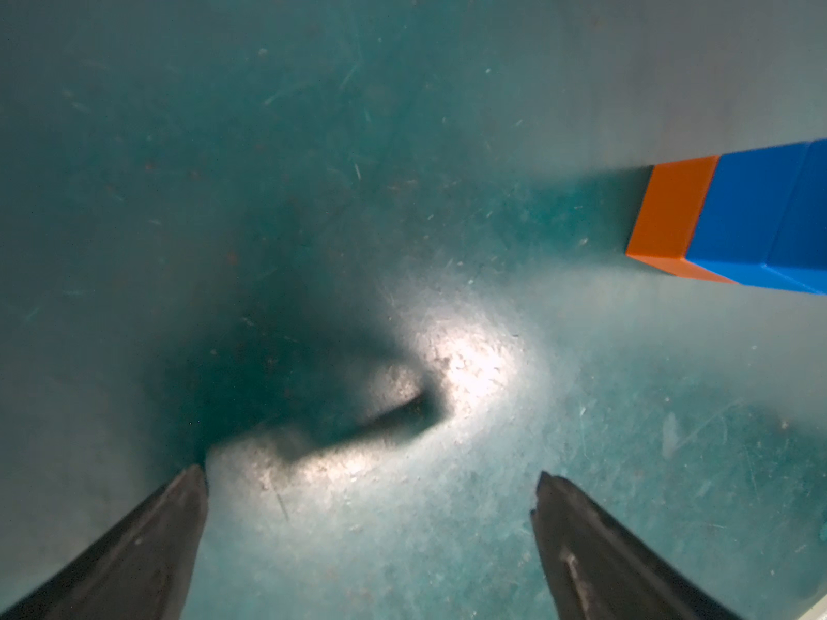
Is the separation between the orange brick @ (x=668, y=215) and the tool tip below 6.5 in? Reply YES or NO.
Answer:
YES
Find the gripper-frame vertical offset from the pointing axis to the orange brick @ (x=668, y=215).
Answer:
up by 2.4 in
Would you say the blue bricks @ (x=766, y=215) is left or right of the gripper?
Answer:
right
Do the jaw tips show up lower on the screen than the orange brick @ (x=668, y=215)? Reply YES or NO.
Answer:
YES
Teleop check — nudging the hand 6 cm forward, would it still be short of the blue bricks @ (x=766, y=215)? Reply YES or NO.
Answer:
NO
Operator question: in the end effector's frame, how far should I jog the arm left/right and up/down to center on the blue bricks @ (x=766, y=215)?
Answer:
right by 4.1 in / up by 2.6 in
